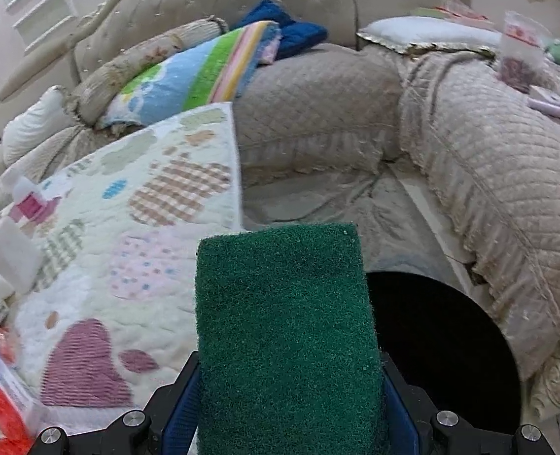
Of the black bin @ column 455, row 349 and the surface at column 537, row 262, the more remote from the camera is the surface at column 537, row 262.
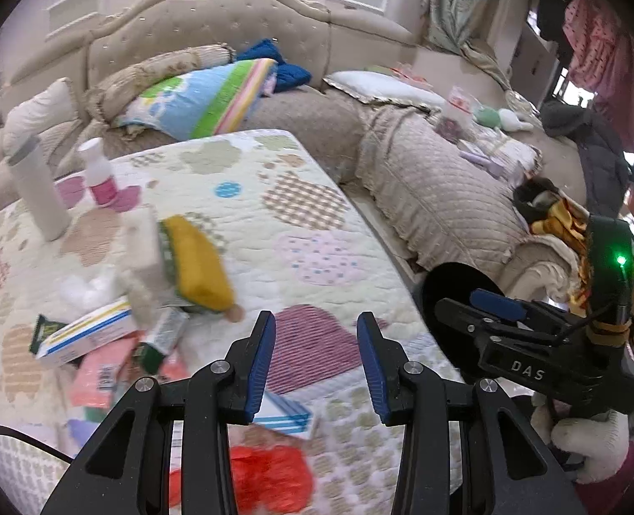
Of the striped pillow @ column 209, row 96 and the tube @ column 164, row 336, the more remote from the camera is the striped pillow.
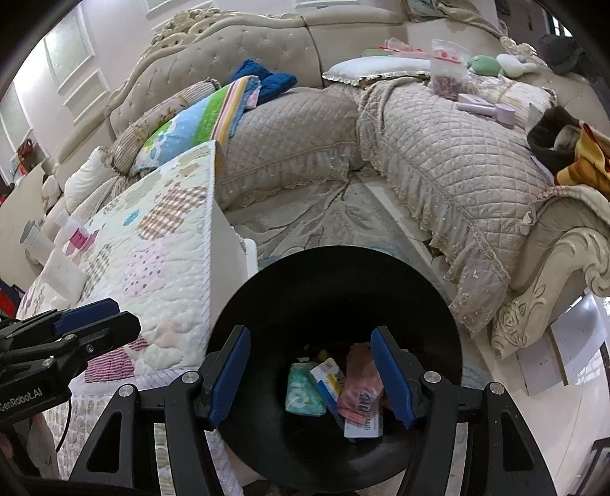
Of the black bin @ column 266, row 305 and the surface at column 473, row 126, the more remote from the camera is the surface at column 473, row 126.
